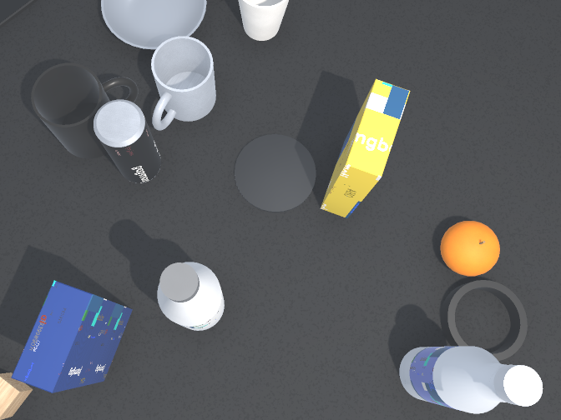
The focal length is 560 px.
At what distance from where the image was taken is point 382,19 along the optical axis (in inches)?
30.30

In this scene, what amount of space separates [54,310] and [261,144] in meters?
0.340

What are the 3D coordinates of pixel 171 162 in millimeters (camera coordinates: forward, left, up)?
(698, 138, 61)

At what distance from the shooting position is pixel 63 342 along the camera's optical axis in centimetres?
46.0

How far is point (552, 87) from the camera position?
2.500 ft

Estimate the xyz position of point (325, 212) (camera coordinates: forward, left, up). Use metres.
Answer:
(0.697, -0.056, -0.002)

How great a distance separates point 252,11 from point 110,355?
1.431 ft

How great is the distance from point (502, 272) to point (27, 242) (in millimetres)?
577

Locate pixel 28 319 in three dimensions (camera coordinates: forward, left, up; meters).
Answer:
(0.639, 0.294, -0.128)

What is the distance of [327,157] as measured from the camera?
2.344ft

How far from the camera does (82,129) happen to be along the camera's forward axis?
0.608 meters

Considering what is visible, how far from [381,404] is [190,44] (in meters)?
0.476

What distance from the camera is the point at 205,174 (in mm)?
697

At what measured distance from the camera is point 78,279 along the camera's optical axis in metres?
0.654

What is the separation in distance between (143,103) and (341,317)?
1.206 feet

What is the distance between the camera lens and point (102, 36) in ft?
2.407

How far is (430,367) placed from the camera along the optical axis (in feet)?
1.823

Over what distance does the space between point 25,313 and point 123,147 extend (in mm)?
242
